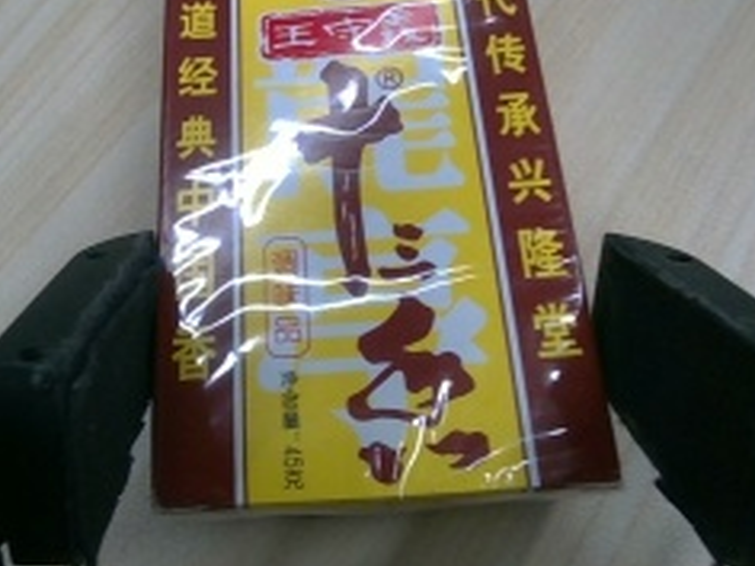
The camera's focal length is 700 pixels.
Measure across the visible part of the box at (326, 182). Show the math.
True size ~ 5.1 cm
Edges: (161, 182), (561, 182)
Size in the image = 561 - 161 = 400 px
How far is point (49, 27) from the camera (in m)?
0.143
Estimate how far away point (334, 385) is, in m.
0.088
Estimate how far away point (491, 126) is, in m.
0.100
